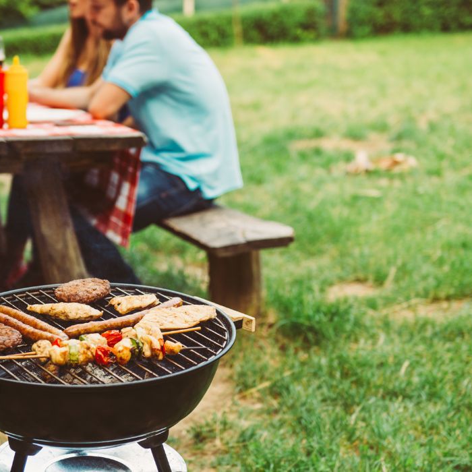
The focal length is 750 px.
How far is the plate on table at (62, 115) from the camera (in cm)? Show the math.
Endpoints: (26, 117), (89, 115)
Physical span ≈ 30.5 cm
Span in pixels = sqrt((89 - 26)^2 + (117 - 115)^2) = 63 px
Depth = focal length * physical span / span in pixels = 750 * 30.5 / 63 = 363.1 cm
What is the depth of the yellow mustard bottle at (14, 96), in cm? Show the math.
Endpoints: (16, 55), (16, 129)
Physical span ≈ 31.1 cm
Span in pixels = 129 - 55 = 74 px
Depth = focal length * physical span / span in pixels = 750 * 31.1 / 74 = 315.2 cm
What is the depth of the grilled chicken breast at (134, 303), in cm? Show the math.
Endpoints: (109, 304), (159, 301)
Physical span ≈ 15.0 cm
Span in pixels = sqrt((159 - 109)^2 + (304 - 301)^2) = 50 px
Depth = focal length * physical span / span in pixels = 750 * 15.0 / 50 = 225.0 cm
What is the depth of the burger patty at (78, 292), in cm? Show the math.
Endpoints: (54, 295), (110, 287)
Physical span ≈ 17.1 cm
Span in pixels = sqrt((110 - 54)^2 + (295 - 287)^2) = 57 px
Depth = focal length * physical span / span in pixels = 750 * 17.1 / 57 = 225.0 cm
